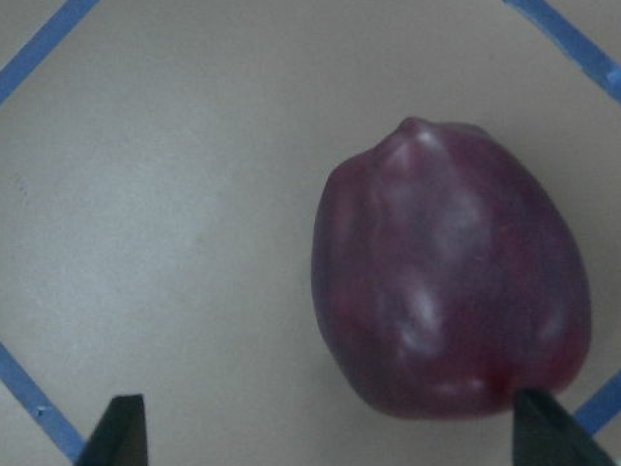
### The maroon apple at (449,287): how wide in centimeters?
8.1 centimetres

### What depth does the camera see the maroon apple at (449,287) at in centimeters?
17.1 centimetres

